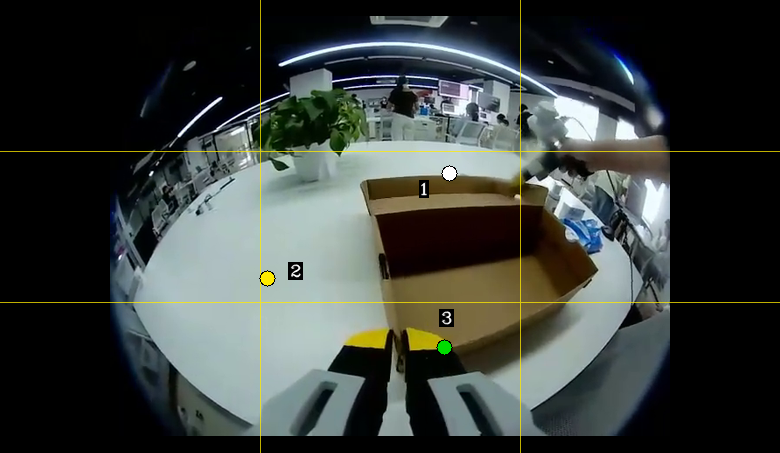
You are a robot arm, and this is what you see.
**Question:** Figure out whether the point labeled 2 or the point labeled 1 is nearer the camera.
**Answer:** The point labeled 2.

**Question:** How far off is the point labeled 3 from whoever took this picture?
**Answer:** 8.2 centimetres.

